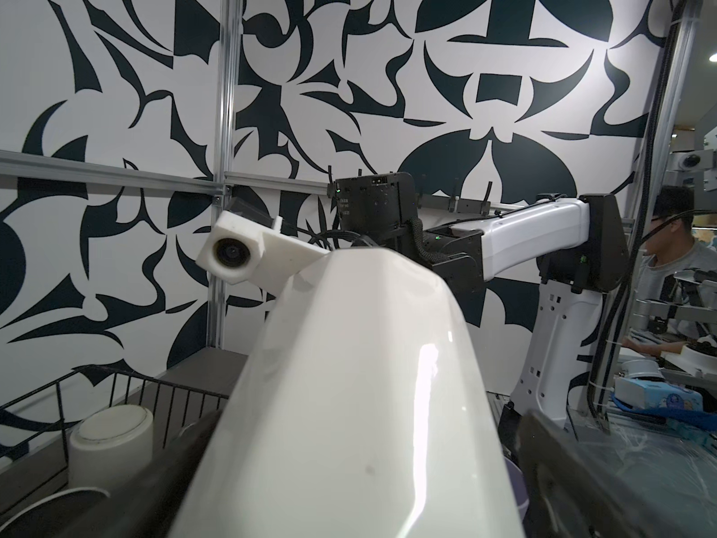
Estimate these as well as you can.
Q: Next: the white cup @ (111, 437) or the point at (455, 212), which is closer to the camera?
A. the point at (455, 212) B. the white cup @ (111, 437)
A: B. the white cup @ (111, 437)
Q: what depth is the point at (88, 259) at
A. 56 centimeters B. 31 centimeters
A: A. 56 centimeters
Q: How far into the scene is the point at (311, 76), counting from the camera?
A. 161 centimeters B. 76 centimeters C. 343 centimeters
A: B. 76 centimeters
